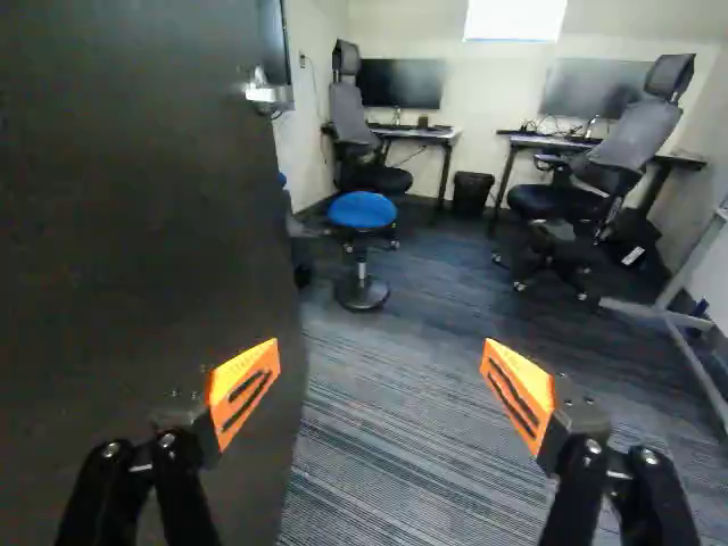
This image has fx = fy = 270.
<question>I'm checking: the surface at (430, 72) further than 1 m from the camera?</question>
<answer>yes</answer>
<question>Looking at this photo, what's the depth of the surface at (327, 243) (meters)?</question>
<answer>2.14 m</answer>
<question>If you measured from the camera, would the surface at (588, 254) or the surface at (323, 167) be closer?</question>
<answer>the surface at (588, 254)</answer>
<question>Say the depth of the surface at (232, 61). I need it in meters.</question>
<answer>0.42 m</answer>
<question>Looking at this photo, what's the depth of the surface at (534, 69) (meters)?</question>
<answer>2.09 m</answer>
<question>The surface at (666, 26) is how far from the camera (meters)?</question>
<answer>1.68 m</answer>
